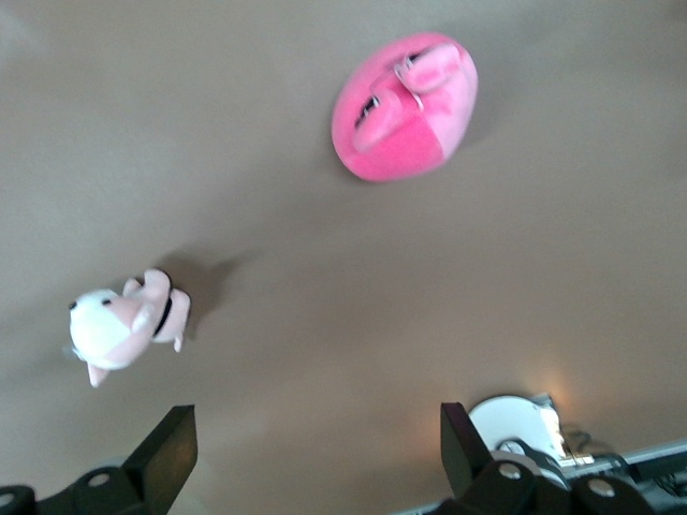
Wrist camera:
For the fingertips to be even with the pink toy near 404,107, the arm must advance 28.5cm.
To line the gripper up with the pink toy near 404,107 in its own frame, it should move 7.3cm right and 18.4cm up.
